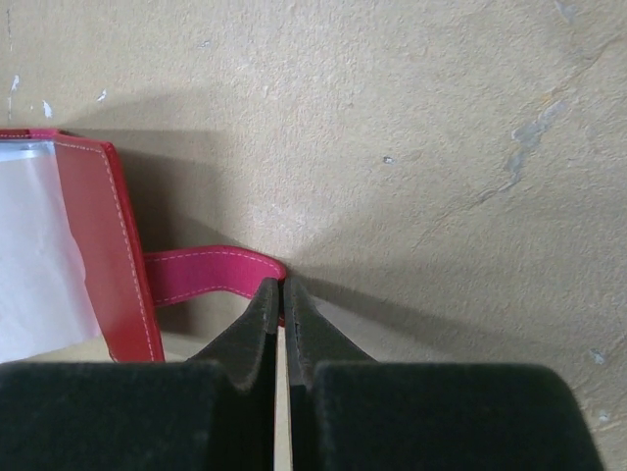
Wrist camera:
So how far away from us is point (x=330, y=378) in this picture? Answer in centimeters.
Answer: 3 centimeters
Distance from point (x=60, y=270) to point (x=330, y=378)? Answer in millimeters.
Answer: 188 millimeters
